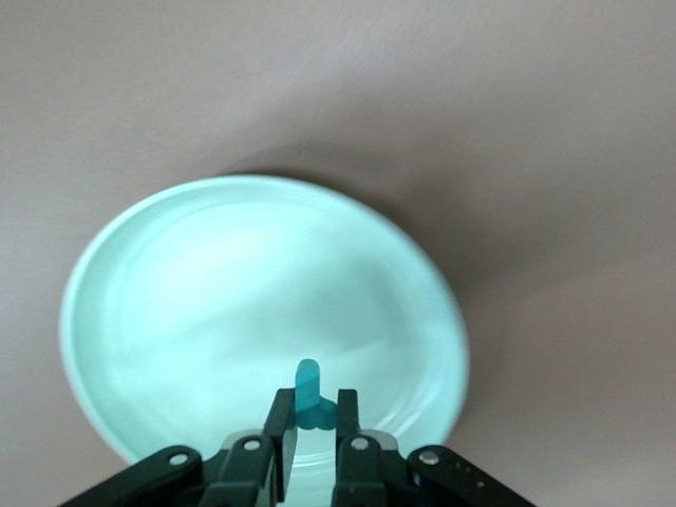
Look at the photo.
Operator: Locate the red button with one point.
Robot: not in view
